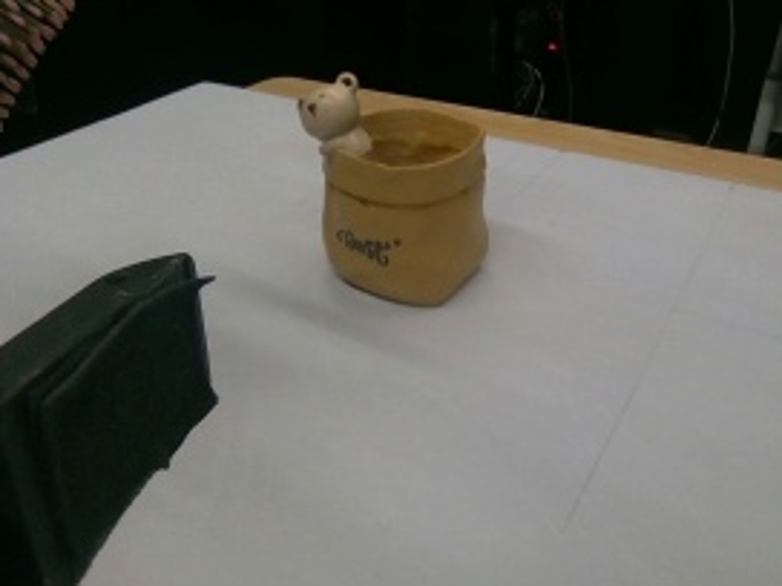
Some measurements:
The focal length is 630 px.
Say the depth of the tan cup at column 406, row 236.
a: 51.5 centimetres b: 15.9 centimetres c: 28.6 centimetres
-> c: 28.6 centimetres
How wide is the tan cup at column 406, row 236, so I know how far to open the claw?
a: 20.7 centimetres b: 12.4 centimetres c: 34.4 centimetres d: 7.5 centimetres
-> d: 7.5 centimetres
